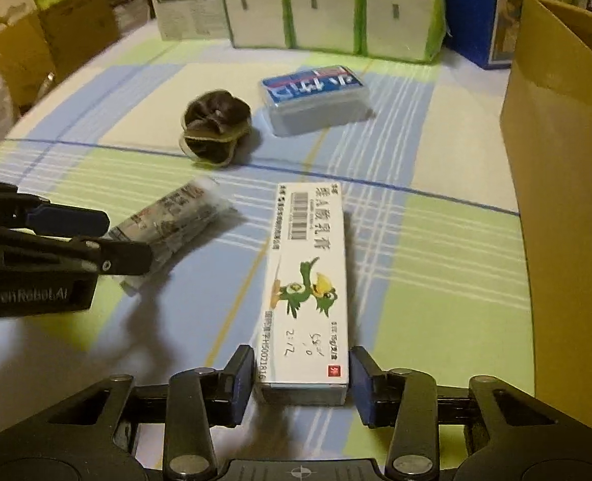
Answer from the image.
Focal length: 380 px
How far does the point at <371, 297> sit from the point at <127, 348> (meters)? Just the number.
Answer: 0.138
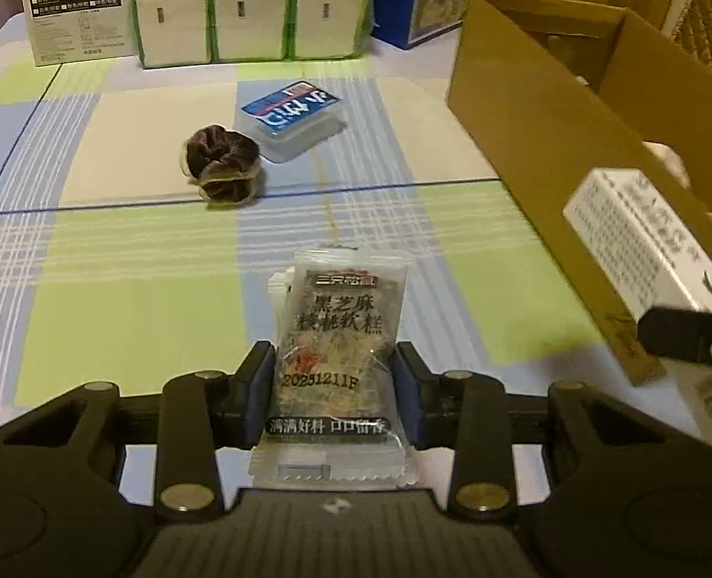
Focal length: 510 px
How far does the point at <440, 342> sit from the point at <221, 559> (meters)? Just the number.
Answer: 0.278
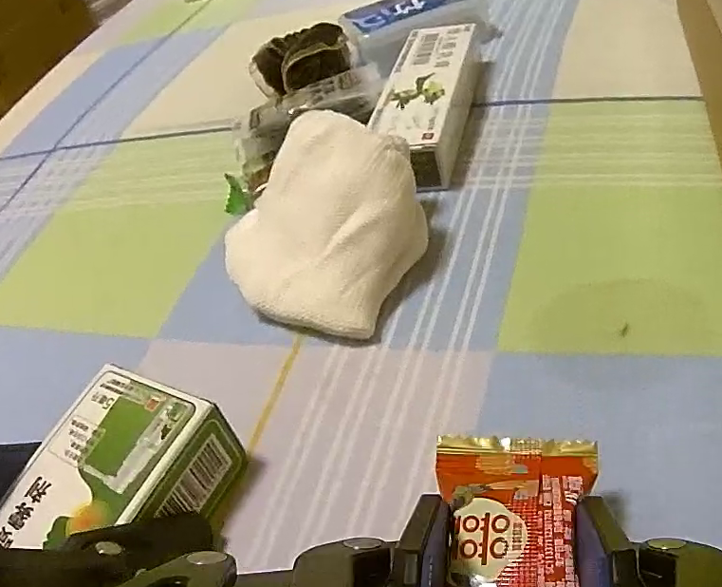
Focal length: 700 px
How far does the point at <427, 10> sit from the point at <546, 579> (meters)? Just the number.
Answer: 0.362
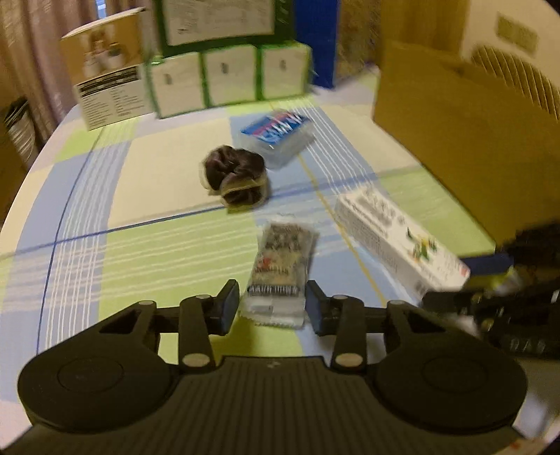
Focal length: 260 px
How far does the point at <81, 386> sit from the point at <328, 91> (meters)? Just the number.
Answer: 0.508
